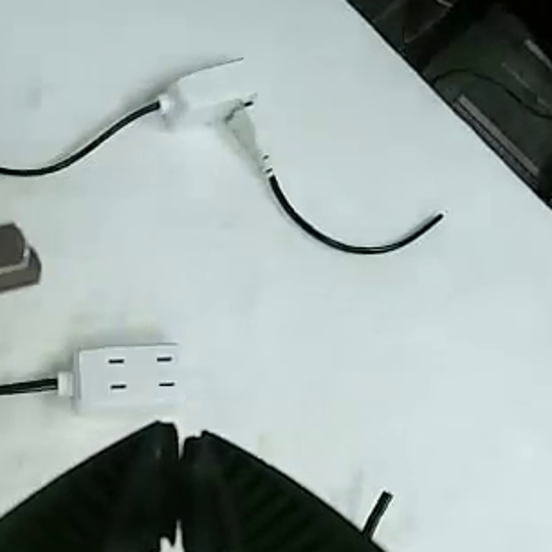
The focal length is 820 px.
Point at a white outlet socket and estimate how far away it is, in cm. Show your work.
Position in the image: (128, 376)
Edges: (58, 383), (177, 376)
Apparent size = √((177 - 58)² + (383 - 376)²) = 119 px
Actual size ≈ 5.7 cm
Distance from the camera = focal length × actual size / apparent size = 820 × 5.7 / 119 = 39.3 cm
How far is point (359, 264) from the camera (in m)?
0.460
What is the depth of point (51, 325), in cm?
39.8
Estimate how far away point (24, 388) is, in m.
0.377
